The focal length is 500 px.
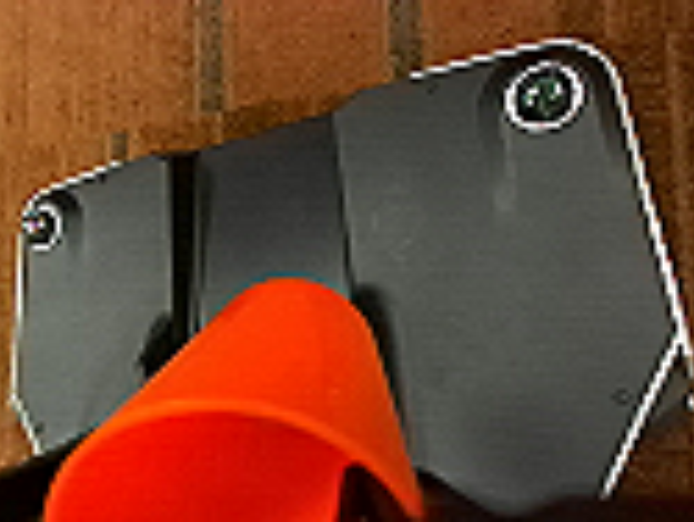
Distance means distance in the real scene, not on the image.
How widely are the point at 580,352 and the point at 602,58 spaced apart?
0.245 meters

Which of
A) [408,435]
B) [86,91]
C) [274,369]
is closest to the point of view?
[274,369]

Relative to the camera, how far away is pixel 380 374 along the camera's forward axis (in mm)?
146

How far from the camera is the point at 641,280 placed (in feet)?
1.310

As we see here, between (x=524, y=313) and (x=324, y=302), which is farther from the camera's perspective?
(x=524, y=313)

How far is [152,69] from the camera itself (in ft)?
2.142

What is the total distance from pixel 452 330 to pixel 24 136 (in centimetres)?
83.7

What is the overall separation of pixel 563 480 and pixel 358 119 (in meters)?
0.351

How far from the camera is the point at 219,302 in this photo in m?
0.534

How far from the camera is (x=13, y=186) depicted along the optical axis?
3.060 feet

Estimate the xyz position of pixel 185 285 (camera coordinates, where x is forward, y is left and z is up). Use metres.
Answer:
(0.528, 0.173, -0.027)

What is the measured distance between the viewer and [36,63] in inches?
33.13

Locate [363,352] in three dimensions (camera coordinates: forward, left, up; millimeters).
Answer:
(143, -5, -26)

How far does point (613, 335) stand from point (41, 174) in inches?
35.71

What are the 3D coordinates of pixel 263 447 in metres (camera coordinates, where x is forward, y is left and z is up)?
(0.123, 0.021, -0.046)

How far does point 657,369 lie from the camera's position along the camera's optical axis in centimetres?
38.6

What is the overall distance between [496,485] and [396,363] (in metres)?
0.124

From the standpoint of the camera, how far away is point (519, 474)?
0.411 metres

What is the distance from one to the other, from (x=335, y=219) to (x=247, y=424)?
37.3 centimetres

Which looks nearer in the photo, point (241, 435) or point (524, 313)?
point (241, 435)

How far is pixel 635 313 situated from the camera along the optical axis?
397mm

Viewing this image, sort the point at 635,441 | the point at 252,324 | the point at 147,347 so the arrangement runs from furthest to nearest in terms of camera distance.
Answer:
the point at 147,347 > the point at 635,441 > the point at 252,324

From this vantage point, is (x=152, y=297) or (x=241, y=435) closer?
(x=241, y=435)
